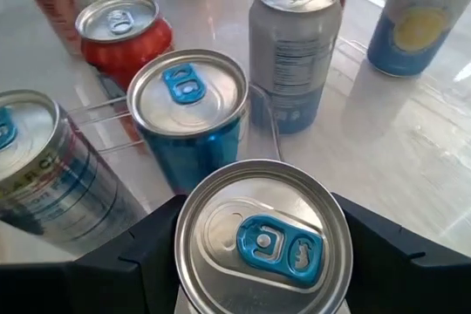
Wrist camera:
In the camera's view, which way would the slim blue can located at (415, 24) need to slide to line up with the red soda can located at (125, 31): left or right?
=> left
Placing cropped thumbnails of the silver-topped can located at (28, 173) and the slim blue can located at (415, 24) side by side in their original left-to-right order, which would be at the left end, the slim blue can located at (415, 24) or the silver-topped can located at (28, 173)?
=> the silver-topped can
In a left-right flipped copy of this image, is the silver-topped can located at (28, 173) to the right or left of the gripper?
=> right
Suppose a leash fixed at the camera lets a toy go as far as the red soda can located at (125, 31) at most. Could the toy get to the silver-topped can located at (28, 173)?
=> yes
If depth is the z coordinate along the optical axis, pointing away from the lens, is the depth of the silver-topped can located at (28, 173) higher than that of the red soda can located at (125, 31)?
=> no
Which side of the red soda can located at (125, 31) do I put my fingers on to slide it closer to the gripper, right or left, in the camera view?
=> left
